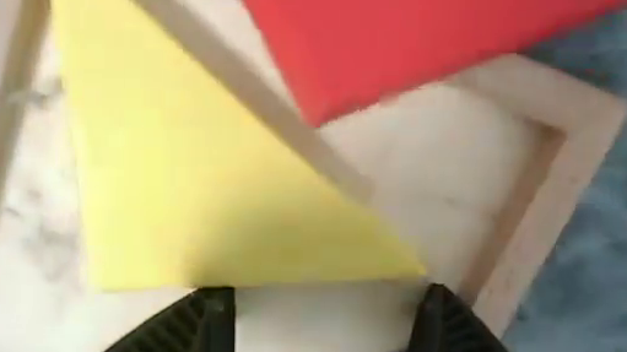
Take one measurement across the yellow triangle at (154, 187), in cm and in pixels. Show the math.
Real span ≈ 4.8 cm
Edges: (87, 261), (235, 99)
Span in the image = √((235 − 87)² + (261 − 99)²) = 219 px
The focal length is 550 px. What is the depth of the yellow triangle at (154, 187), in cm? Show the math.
Depth = focal length × real span / span in the image = 550 × 4.8 / 219 = 12.1 cm
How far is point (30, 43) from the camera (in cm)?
11.1
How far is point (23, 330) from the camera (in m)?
0.13
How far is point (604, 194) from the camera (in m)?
0.12
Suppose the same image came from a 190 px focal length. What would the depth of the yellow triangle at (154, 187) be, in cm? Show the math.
Depth = focal length × real span / span in the image = 190 × 4.8 / 219 = 4.2 cm
